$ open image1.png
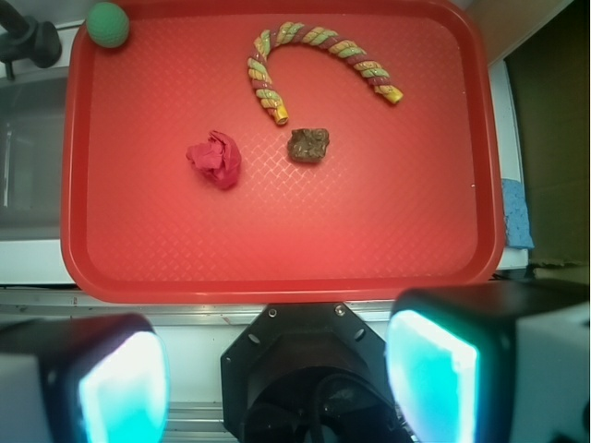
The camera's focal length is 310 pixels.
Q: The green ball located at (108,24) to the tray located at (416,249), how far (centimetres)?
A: About 35.2 centimeters, straight-line.
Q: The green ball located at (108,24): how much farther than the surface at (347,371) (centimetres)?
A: 6.9 centimeters.
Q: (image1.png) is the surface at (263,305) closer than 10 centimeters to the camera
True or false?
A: False.
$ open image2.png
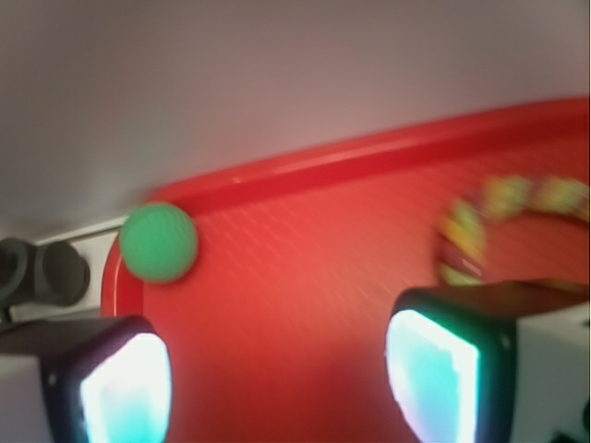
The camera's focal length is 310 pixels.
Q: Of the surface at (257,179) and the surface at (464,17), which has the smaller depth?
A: The closer one is the surface at (464,17).
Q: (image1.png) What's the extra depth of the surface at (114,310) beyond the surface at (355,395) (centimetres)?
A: The gap is 9.0 centimeters.
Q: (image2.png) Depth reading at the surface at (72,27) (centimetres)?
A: Depth: 9.5 centimeters.
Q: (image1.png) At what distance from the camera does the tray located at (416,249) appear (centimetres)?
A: 27.8 centimeters, roughly.
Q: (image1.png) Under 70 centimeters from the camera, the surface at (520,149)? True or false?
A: True.
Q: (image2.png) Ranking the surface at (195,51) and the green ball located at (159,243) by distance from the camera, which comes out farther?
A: It's the green ball located at (159,243).
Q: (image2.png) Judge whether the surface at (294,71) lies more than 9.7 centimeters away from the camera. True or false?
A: True.
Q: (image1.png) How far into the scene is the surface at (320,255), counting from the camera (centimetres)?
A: It's 27.6 centimeters away.
